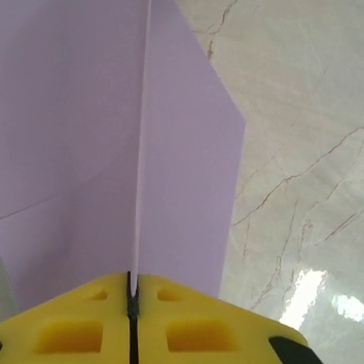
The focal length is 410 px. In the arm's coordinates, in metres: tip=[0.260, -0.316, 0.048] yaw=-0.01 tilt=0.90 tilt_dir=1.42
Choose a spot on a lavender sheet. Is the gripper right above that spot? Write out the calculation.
Lavender sheet: pixel (75, 112)
Going straight down, the gripper lands at: (114, 304)
Offset right in the picture ~ -0.016 m
Offset up in the picture ~ 0.062 m
Picture right, in the arm's axes = (cos(yaw), sin(yaw)) = (cos(-0.01), sin(-0.01)) = (1.000, -0.010)
Picture up, in the arm's axes = (-sin(yaw), cos(yaw)) = (0.010, 1.000)
Move = offset right * picture right + offset up * picture up = -0.016 * (1.000, -0.010) + 0.062 * (0.010, 1.000) = (-0.015, 0.062) m
Target = tip + move = (0.260, -0.316) + (-0.015, 0.062) = (0.245, -0.254) m
Distance to move = sqrt((-0.015)**2 + 0.062**2) = 0.064 m
Lined up (within 0.02 m)? 0.064 >= 0.02, so no
